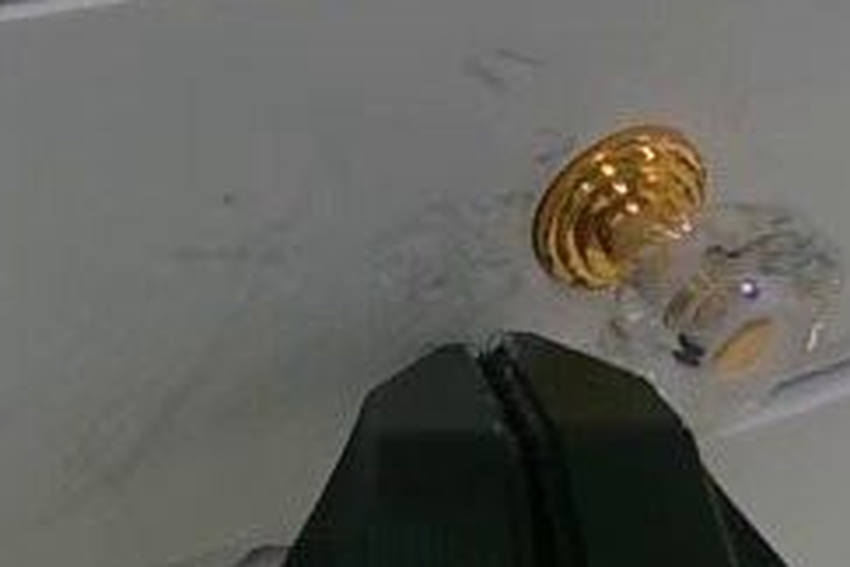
Figure out the length of the gold knob at 631,190. Answer in mm. Format: JSON
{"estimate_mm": 13}

distance from camera to the gold knob at 631,190? Answer in mm. Format: JSON
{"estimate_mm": 92}

